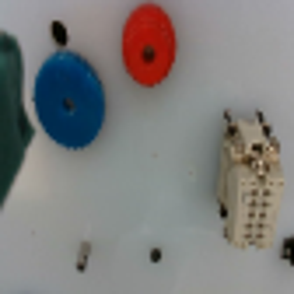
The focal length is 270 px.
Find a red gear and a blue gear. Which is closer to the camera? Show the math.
Red gear: at (148, 40), depth ≈ 26.5 cm
Blue gear: at (71, 99), depth ≈ 31.9 cm
Depths: 26.5 < 31.9
Closer to the camera: red gear
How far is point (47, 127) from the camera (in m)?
0.34
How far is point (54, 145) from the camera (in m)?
0.35
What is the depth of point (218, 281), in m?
0.41
